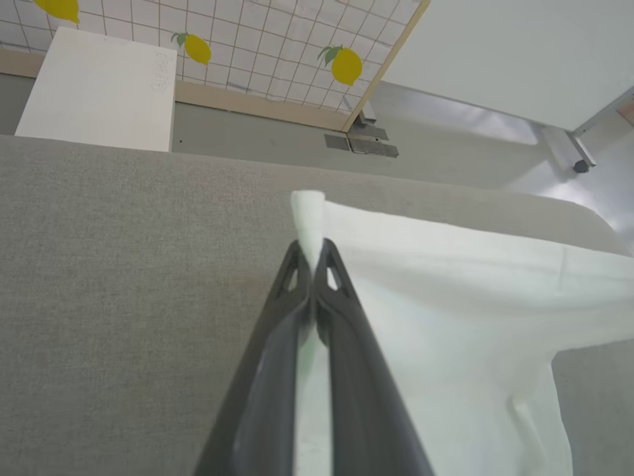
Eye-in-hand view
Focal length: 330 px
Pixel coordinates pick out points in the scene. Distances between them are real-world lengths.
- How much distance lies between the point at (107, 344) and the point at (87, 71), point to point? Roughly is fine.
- ~55 cm.
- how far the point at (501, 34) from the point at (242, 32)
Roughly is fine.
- ~75 cm.
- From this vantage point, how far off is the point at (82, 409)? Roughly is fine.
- ~18 cm.
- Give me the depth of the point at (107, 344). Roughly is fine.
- ~19 cm.
